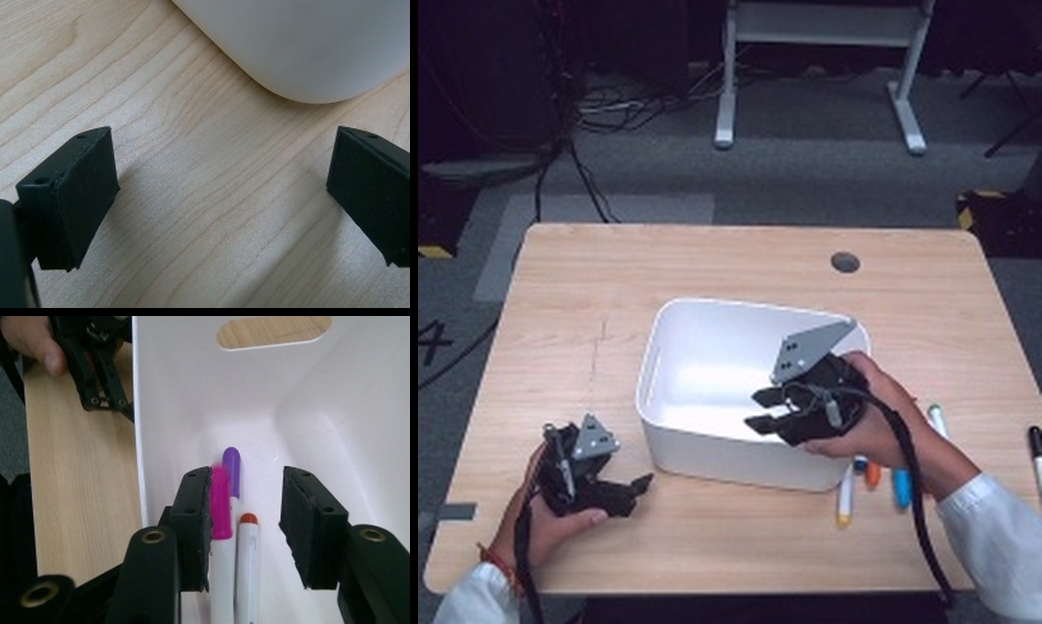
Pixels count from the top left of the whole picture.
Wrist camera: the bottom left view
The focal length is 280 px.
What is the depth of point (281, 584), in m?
0.219
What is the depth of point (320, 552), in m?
0.073
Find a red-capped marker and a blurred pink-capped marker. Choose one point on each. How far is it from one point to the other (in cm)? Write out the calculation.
Red-capped marker: at (248, 560), depth ~ 21.1 cm
Blurred pink-capped marker: at (221, 509), depth ~ 21.6 cm
Offset across the image ~ 4.3 cm
Depth offset = 21.6 - 21.1 = 0.5 cm
Distance = sqrt(offset across the image**2 + depth offset**2) = sqrt(4.3**2 + 0.5**2) = 4.3 cm
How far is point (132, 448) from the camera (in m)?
0.265
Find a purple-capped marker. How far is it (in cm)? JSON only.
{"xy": [231, 470], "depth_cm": 24.2}
